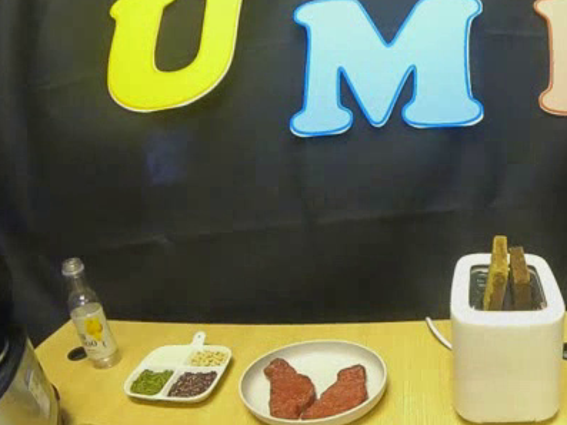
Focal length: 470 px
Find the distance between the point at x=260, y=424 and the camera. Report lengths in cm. Looks like 53 cm.
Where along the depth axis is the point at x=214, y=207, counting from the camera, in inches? Around 36 in.
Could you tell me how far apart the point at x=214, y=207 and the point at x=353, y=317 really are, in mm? The distance is about 377 mm.
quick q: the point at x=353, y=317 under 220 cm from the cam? yes
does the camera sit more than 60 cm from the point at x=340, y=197 yes
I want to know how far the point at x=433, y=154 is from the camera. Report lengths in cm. The point at x=433, y=154 sits about 84 cm away.
